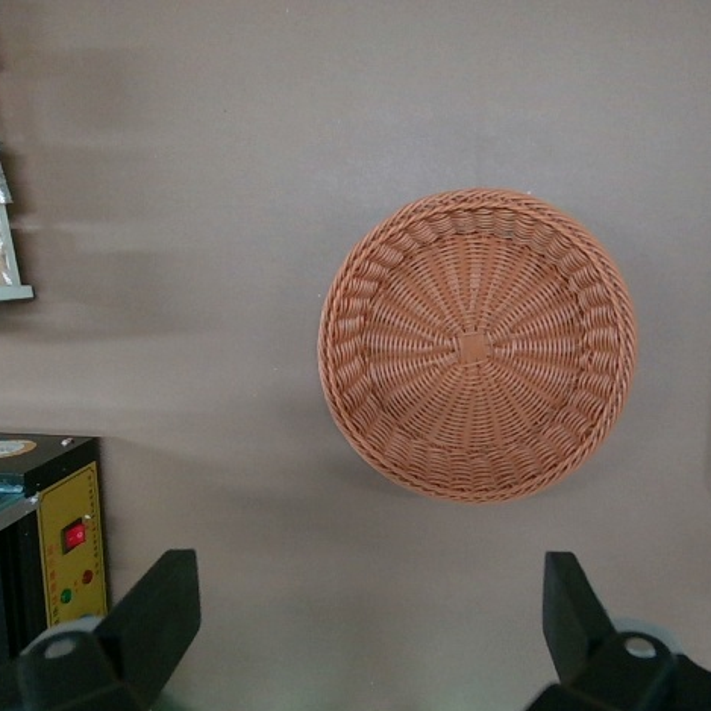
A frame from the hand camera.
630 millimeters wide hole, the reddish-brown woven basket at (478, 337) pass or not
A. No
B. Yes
B
